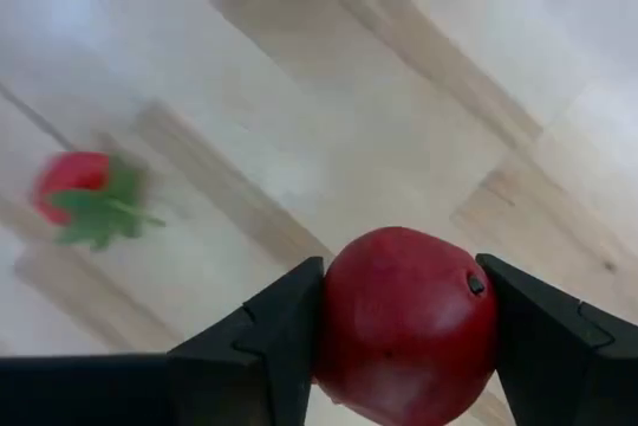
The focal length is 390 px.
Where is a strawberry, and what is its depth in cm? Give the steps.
Pixel: (83, 194)
Endpoints: (76, 152), (111, 242)
Apparent size = sqrt((111 - 76)^2 + (242 - 152)^2) = 97 px
Real size: about 3.7 cm
Distance from the camera = focal length * real size / apparent size = 390 * 3.7 / 97 = 14.9 cm
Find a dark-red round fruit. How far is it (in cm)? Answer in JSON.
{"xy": [402, 310], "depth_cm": 7.8}
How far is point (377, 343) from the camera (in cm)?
7.8
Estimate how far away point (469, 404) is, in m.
0.08
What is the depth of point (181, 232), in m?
0.17
